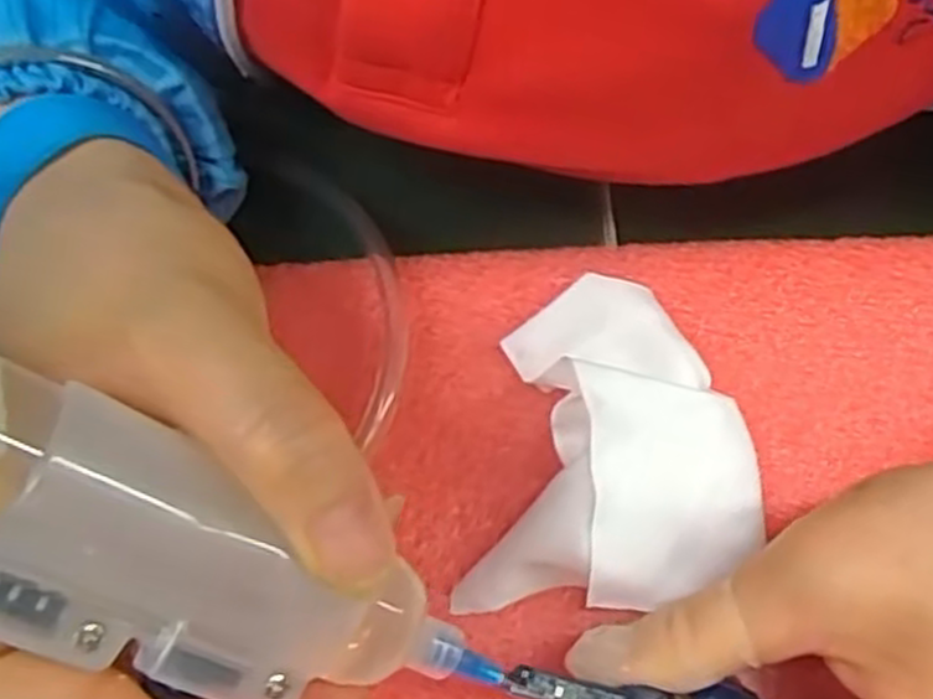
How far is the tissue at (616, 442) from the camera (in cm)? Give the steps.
Edges: (607, 275), (607, 609)
True size ≈ 7.9 cm
Apparent size = 609 - 275 = 334 px
Focal length ≈ 960 px
Distance = focal length · true size / apparent size = 960 · 7.9 / 334 = 22.7 cm
